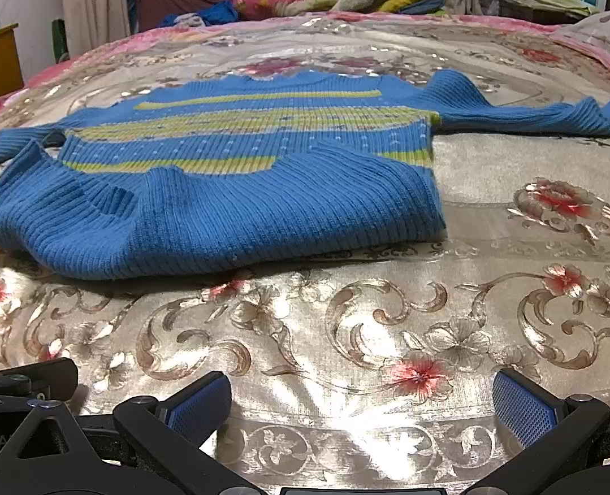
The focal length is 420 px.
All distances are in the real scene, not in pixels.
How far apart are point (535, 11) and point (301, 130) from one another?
5.150ft

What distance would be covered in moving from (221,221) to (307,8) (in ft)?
5.749

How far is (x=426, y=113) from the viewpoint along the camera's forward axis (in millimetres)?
336

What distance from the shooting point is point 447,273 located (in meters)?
0.210

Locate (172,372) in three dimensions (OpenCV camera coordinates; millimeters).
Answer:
(-60, 54, 174)

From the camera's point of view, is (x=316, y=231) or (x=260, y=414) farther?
(x=316, y=231)

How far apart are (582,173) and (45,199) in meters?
0.411

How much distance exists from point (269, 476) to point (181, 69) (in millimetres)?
675

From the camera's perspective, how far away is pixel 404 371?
0.166m

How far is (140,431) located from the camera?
0.073 metres

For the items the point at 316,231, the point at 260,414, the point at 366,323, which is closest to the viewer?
the point at 260,414

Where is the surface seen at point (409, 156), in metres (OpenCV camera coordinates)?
(0.073, -0.065, 0.288)

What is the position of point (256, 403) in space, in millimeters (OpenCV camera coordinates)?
(-20, 61, 159)

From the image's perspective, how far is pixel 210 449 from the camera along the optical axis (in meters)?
0.143

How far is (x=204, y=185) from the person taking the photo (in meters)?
0.257

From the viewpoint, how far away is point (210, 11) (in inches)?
74.26

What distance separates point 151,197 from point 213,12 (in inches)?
80.32

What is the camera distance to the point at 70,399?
0.522ft

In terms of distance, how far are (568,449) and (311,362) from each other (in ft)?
0.409

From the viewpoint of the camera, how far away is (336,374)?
0.168m

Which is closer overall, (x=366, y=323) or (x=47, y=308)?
(x=366, y=323)

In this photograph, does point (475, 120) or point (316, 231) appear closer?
point (316, 231)

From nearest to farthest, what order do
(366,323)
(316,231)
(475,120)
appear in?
1. (366,323)
2. (316,231)
3. (475,120)
